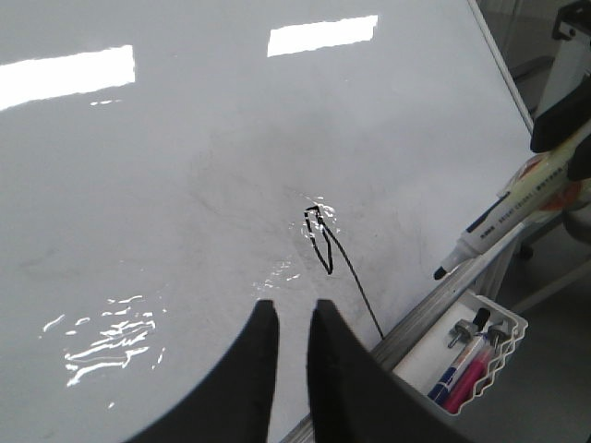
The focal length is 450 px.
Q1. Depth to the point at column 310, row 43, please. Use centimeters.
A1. 40.2

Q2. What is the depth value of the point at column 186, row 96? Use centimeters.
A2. 31.0

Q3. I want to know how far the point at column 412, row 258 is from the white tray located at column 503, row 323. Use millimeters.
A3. 293

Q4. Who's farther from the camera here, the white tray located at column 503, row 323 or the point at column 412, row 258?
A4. white tray located at column 503, row 323

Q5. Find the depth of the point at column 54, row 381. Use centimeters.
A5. 22.1

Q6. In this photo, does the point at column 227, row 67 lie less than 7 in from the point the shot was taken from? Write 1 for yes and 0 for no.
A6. 0

